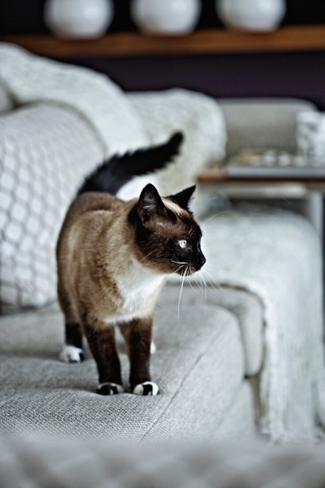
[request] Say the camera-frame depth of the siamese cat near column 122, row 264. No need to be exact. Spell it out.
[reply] One hundred forty-two centimetres.
